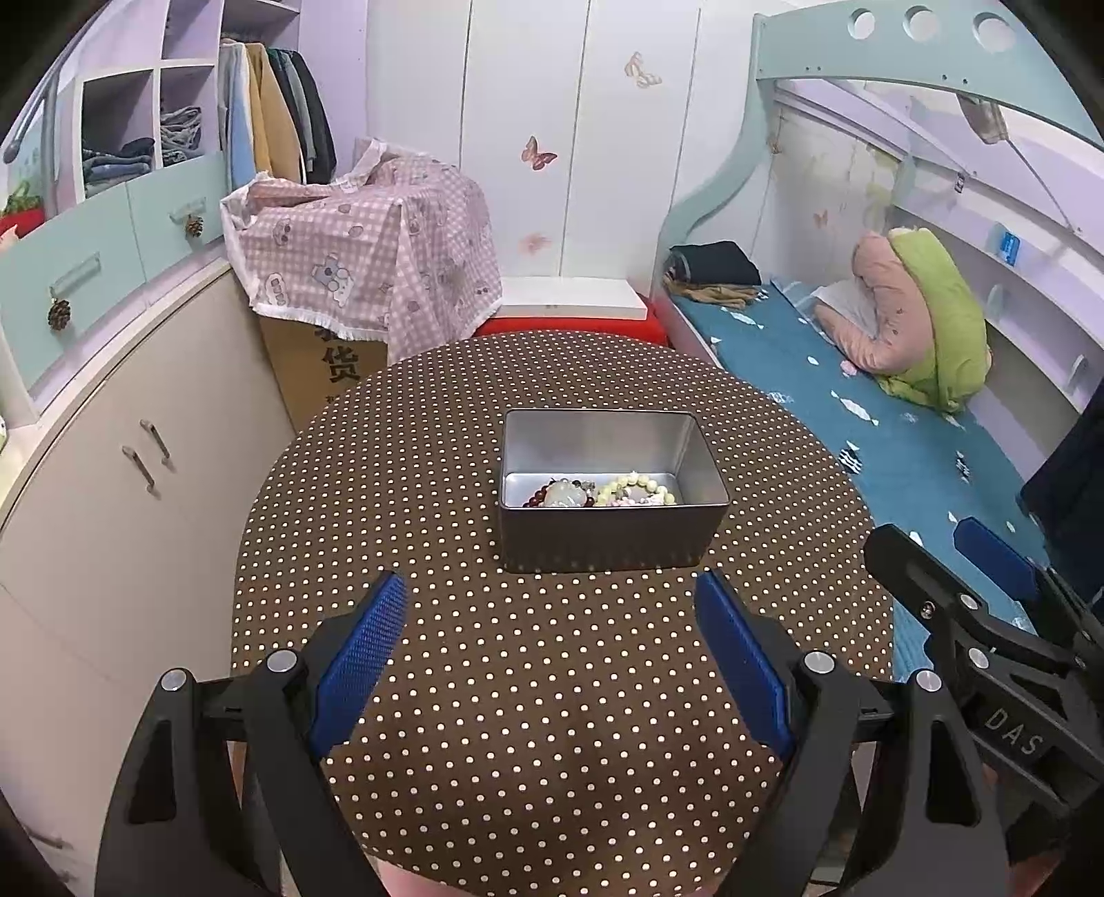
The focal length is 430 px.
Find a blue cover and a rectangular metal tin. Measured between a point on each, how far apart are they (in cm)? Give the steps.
Blue cover: pixel (898, 428), depth ≈ 95.8 cm
Rectangular metal tin: pixel (611, 546), depth ≈ 26.8 cm
Difference across the image ≈ 99.3 cm
Depth difference = 95.8 - 26.8 = 69.0 cm
Straight-line distance = sqrt(difference across the image^2 + depth difference^2) = sqrt(99.3^2 + 69.0^2) = 120.9 cm
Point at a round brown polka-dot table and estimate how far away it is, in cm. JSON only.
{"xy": [553, 691], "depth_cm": 22.7}
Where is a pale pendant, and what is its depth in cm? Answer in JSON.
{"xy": [563, 494], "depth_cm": 31.8}
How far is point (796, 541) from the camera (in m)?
0.314
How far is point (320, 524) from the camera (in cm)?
30.3
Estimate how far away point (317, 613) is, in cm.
24.7
